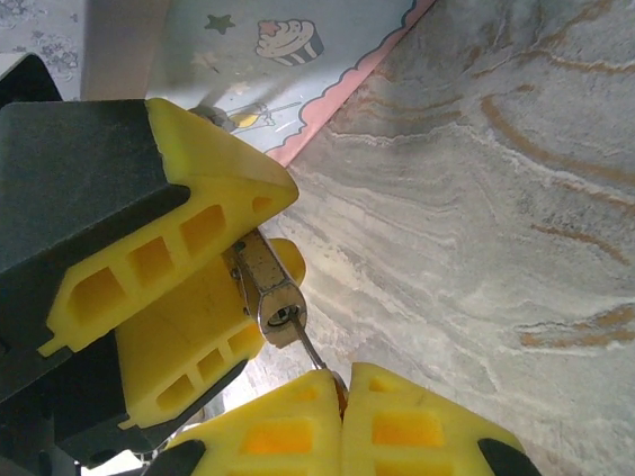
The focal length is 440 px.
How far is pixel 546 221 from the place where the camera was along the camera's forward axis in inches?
3.16

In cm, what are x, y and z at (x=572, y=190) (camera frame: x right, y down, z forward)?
(4.5, -0.8, 7.6)

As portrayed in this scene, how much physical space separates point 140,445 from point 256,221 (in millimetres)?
65

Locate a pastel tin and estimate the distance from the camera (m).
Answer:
(278, 34), 0.105 m

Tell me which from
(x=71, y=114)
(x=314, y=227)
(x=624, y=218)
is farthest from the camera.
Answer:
(x=314, y=227)

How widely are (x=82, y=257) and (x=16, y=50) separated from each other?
0.662 m

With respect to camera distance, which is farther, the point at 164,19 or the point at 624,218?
the point at 164,19

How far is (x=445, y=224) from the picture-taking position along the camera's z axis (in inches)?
4.09

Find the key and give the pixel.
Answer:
(312, 349)

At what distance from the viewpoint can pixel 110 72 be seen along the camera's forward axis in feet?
0.350

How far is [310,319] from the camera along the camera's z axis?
0.167 meters

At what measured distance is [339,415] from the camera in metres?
0.072

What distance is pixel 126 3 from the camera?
0.090 m

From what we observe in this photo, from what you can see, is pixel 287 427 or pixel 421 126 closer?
pixel 287 427

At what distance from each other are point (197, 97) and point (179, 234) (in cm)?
5.4

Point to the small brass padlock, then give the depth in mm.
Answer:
(262, 284), 92 mm

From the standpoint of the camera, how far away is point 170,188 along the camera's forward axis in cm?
8.0

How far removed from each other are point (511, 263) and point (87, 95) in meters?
0.109

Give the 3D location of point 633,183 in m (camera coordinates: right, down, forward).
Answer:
(0.050, -0.009, 0.067)

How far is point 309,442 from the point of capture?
0.067m
